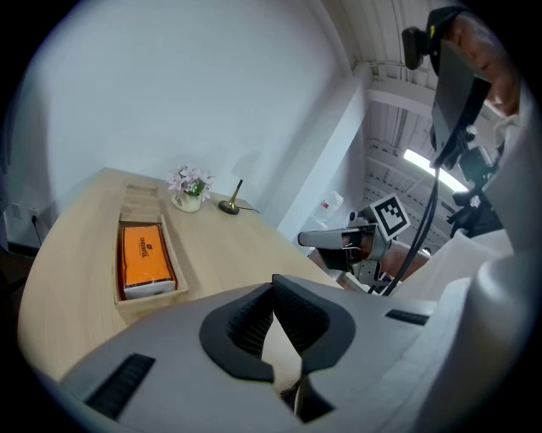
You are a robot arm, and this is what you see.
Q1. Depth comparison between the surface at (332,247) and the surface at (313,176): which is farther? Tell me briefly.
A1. the surface at (313,176)

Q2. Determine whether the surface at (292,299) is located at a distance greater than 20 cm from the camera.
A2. no

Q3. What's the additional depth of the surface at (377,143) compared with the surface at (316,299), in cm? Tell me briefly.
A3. Estimated 193.2 cm.

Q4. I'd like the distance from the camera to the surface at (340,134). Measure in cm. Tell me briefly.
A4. It's about 104.6 cm away.

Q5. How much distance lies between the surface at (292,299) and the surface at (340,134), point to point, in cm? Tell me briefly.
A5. It's about 145.0 cm.

